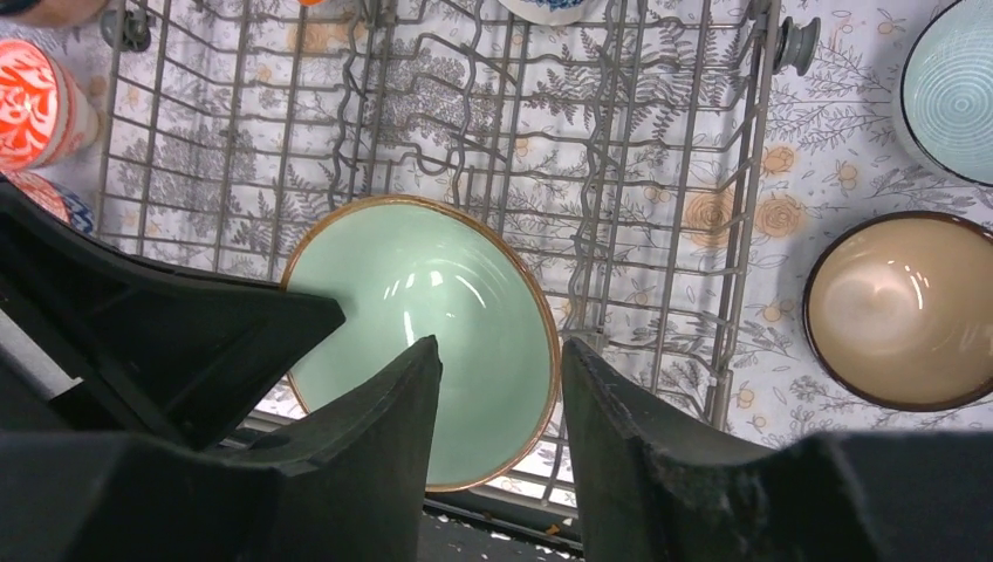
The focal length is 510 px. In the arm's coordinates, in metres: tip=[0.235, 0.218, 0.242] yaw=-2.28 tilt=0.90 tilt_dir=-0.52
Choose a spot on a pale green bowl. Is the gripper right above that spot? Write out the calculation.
Pale green bowl: at (418, 269)
Spot straight below the gripper: (525, 336)
Offset right in the image ≈ -0.047 m
Offset up in the image ≈ 0.026 m
Image right, in the arm's axes = (cos(yaw), sin(yaw)) = (cos(-2.28), sin(-2.28)) = (-0.651, -0.759)
Image up, in the arm's axes = (-sin(yaw), cos(yaw)) = (0.759, -0.651)
Move = offset right · image right + offset up · image up = -0.047 · (-0.651, -0.759) + 0.026 · (0.759, -0.651) = (0.050, 0.019) m
Goal = tip + move = (0.235, 0.218) + (0.050, 0.019) = (0.285, 0.237) m
Distance to move = √(0.050² + 0.019²) = 0.053 m
Lined up (within 0.02 m)? 0.053 ≥ 0.02, so no
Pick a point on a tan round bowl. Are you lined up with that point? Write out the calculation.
Tan round bowl: at (898, 295)
Spot straight below the gripper: (525, 336)
Offset right in the image ≈ 0.205 m
Offset up in the image ≈ 0.011 m
Image right, in the arm's axes = (cos(yaw), sin(yaw)) = (cos(-2.28), sin(-2.28)) = (-0.651, -0.759)
Image up, in the arm's axes = (-sin(yaw), cos(yaw)) = (0.759, -0.651)
Move = offset right · image right + offset up · image up = 0.205 · (-0.651, -0.759) + 0.011 · (0.759, -0.651) = (-0.125, -0.163) m
Goal = tip + move = (0.235, 0.218) + (-0.125, -0.163) = (0.110, 0.055) m
Distance to move = √((-0.125)² + (-0.163)²) = 0.205 m
Lined up (within 0.02 m)? 0.205 ≥ 0.02, so no
